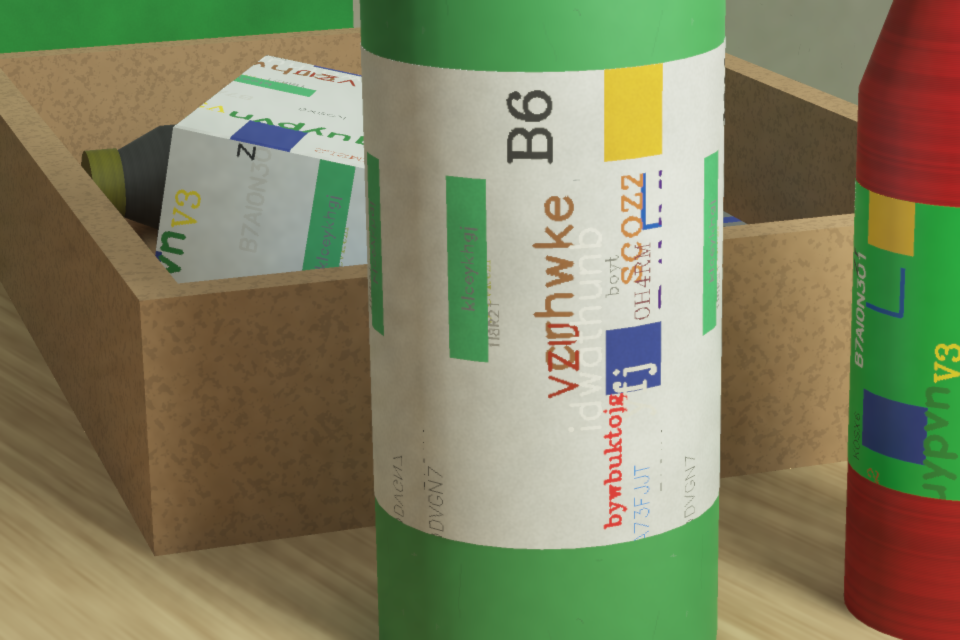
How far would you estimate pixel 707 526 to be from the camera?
601 millimetres

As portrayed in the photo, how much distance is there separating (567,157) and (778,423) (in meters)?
0.211

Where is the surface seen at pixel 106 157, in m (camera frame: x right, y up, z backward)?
(-0.154, 0.067, -0.996)

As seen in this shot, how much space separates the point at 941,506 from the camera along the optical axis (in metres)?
0.604

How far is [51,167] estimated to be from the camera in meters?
0.819

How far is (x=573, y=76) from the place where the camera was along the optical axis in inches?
21.39

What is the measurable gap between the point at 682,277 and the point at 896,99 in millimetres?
70

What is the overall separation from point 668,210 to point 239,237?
28.2cm

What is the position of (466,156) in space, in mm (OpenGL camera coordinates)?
(-3, 37, -553)

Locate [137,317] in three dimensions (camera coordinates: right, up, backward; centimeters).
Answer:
(-9.4, 0.1, -66.6)

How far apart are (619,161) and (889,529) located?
131mm

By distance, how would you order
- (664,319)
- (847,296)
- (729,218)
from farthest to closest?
(729,218) → (847,296) → (664,319)

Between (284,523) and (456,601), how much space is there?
0.383 ft

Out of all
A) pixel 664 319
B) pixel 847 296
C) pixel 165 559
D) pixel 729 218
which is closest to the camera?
pixel 664 319

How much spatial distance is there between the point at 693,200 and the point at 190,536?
196 millimetres

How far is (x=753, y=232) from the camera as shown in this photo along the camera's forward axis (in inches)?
28.35

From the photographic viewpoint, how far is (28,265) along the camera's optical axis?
2.870ft

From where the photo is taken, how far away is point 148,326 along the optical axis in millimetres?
663

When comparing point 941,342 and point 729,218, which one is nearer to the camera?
point 941,342

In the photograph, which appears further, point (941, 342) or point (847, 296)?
point (847, 296)

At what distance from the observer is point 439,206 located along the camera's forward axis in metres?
0.560

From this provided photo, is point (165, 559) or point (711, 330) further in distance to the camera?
point (165, 559)

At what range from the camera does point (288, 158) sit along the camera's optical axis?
80.5 centimetres
